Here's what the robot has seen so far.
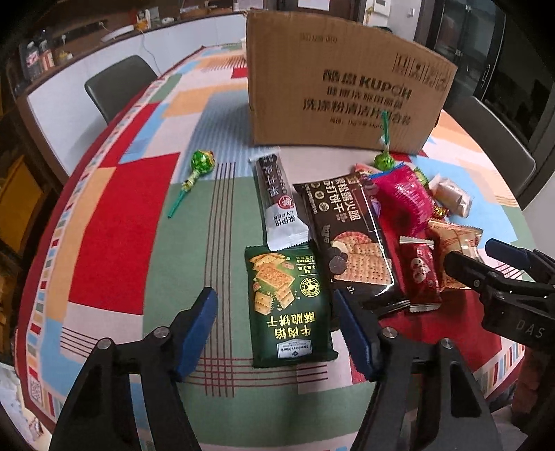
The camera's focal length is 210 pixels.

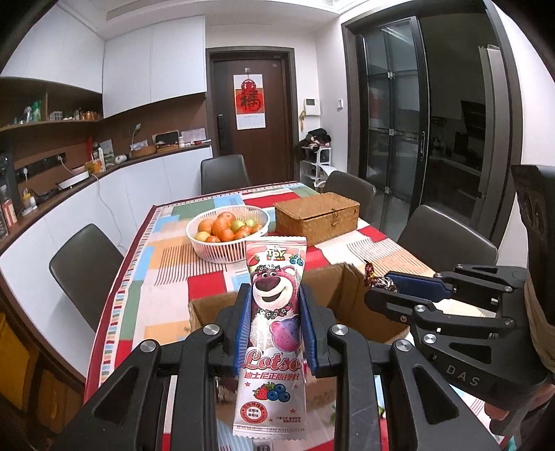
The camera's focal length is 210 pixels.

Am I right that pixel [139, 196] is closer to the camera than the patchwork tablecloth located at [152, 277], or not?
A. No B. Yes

A

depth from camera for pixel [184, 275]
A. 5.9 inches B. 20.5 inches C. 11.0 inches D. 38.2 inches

B

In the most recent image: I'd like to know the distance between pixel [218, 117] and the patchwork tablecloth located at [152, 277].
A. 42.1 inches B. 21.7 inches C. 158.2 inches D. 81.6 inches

D

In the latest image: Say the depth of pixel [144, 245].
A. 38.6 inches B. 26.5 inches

B

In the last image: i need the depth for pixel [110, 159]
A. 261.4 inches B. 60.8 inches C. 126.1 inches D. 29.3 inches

B

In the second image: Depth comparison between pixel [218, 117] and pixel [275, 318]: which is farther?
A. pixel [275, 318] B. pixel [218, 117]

B

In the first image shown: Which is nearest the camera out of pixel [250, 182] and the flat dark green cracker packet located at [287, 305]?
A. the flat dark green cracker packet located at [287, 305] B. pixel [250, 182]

A

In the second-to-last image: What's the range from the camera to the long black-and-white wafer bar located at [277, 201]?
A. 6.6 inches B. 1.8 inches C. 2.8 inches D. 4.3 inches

A

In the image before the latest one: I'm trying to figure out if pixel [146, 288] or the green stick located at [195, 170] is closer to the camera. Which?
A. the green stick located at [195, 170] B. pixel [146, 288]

B

